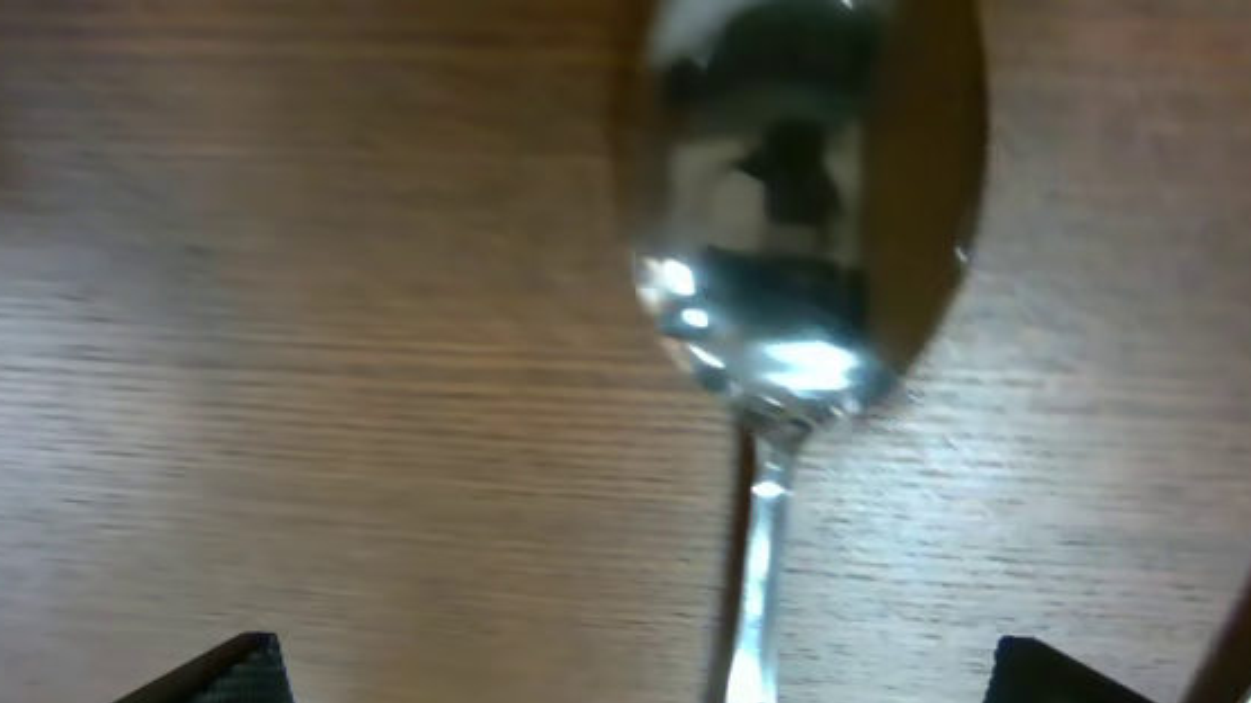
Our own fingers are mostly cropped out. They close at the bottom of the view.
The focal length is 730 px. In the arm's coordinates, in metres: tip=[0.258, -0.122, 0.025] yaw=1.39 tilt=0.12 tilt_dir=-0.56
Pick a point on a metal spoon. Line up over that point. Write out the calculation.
Metal spoon: at (812, 156)
Where the gripper would land: (638, 502)
Offset right in the picture: about 0.021 m
Offset up in the picture: about 0.060 m
Picture right, in the arm's axes = (cos(yaw), sin(yaw)) = (cos(1.39), sin(1.39)) = (0.180, 0.984)
Picture up, in the arm's axes = (-sin(yaw), cos(yaw)) = (-0.984, 0.180)
Move = offset right * picture right + offset up * picture up = 0.021 * (0.180, 0.984) + 0.060 * (-0.984, 0.180) = (-0.055, 0.031) m
Target = tip + move = (0.258, -0.122) + (-0.055, 0.031) = (0.203, -0.091) m
Distance to move = sqrt((-0.055)^2 + 0.031^2) = 0.063 m
Lined up before moving (within 0.02 m)? 0.063 >= 0.02, so no
